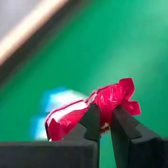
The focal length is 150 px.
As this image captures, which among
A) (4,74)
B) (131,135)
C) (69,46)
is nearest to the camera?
(131,135)

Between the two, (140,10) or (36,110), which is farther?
(140,10)

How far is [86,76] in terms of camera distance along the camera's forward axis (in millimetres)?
242

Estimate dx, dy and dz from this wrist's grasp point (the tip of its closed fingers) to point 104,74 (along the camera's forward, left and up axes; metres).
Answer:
(0.137, -0.018, 0.036)

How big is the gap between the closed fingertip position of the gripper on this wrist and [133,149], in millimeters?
56

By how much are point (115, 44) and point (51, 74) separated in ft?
0.38

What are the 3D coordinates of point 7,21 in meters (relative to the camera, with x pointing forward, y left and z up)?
(0.239, 0.118, 0.096)

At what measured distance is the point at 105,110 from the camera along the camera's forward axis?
94 millimetres

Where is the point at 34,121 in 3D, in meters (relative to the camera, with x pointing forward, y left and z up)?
(0.228, 0.074, -0.056)

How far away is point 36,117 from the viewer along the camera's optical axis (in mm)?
228

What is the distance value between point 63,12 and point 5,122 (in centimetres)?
18.6

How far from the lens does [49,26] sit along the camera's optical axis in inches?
9.08

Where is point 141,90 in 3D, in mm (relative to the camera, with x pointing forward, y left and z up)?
(251, -97, -11)

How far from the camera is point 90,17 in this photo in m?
0.25

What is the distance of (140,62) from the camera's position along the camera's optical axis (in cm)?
25.4

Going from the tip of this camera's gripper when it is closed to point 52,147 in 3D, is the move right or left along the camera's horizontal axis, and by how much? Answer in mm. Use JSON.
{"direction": "left", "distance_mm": 23}

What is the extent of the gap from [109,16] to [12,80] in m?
0.19

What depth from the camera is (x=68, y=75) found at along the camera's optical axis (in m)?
0.24

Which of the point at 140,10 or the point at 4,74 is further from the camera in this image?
the point at 140,10

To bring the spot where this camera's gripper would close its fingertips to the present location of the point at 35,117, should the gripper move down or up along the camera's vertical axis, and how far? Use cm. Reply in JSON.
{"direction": "down", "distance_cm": 3.0}

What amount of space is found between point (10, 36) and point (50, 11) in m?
0.07

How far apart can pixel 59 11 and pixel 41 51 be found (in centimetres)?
6.6

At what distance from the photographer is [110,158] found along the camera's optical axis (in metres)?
0.24

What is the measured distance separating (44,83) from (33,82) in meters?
0.02

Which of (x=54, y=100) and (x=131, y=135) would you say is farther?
(x=54, y=100)

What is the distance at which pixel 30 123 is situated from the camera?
0.23m

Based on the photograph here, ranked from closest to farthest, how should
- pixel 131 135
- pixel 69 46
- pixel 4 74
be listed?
pixel 131 135 → pixel 4 74 → pixel 69 46
